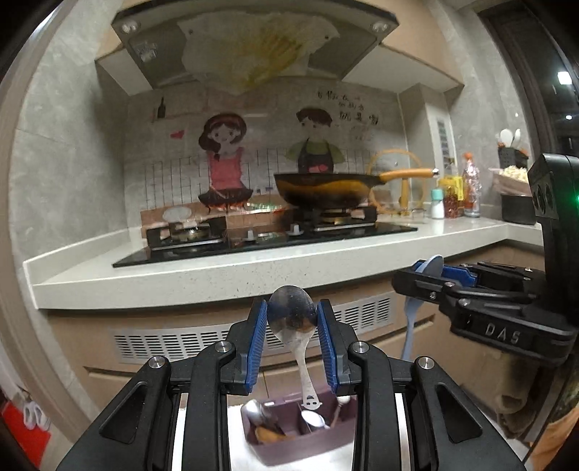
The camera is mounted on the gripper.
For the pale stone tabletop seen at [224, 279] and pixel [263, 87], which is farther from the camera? pixel [263, 87]
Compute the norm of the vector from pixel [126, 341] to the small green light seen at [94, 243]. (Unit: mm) This photo doesn't show any small green light.
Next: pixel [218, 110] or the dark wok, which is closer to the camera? the dark wok
